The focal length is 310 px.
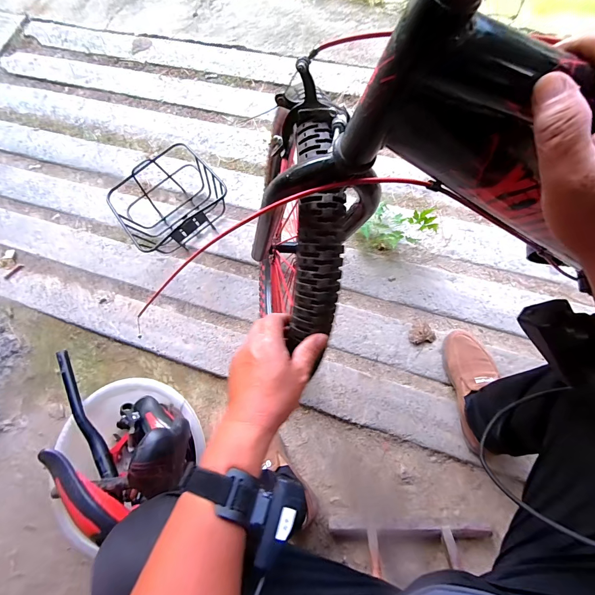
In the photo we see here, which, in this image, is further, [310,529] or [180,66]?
[180,66]

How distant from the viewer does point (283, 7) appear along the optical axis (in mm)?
1063

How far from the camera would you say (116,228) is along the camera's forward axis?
888 millimetres

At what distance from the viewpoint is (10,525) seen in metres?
0.778

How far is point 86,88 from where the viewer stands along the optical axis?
100.8 cm

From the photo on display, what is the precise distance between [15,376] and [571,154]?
1.160 m

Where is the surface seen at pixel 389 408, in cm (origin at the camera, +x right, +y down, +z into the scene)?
(21.1, 25.3, 71.2)

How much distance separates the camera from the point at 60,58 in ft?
3.383

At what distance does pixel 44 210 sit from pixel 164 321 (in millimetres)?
521

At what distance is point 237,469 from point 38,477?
0.866 metres

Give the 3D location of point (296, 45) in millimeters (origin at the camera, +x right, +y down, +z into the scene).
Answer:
(-3, -817, 1003)

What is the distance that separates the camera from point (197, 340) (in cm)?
80.6

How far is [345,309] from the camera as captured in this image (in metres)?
0.771

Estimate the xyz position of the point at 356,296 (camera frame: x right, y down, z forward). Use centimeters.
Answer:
(15.0, -0.1, 78.7)

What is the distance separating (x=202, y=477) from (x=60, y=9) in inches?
64.44

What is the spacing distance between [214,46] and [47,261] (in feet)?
2.797

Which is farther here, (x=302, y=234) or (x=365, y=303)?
(x=365, y=303)

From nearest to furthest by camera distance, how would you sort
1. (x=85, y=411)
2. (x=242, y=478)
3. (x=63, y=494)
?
(x=242, y=478) → (x=63, y=494) → (x=85, y=411)

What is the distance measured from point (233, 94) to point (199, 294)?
643mm

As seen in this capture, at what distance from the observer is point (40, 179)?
3.070 ft

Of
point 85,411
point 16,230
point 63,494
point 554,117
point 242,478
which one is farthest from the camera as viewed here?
point 16,230

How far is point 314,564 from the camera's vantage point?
34.3cm

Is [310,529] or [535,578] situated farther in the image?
[310,529]
